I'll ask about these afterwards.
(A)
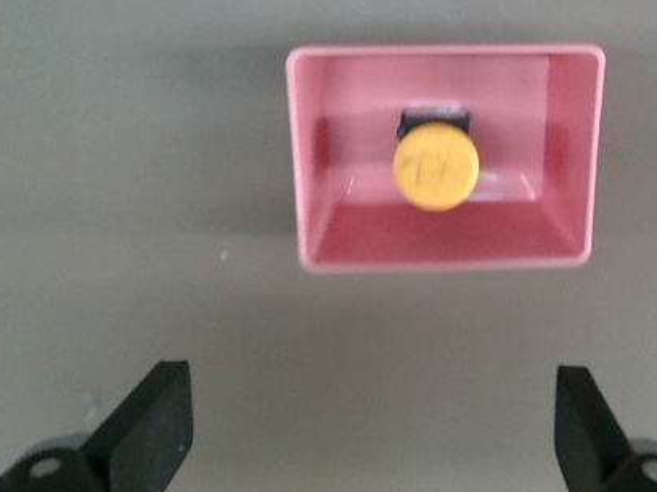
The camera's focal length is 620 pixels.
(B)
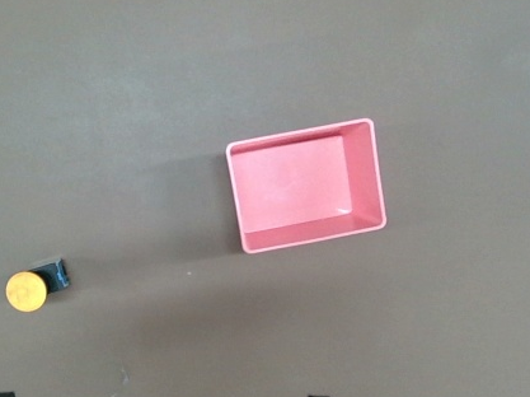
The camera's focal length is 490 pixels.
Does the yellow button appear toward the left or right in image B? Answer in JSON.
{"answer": "left"}

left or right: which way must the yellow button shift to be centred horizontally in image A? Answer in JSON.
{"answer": "left"}

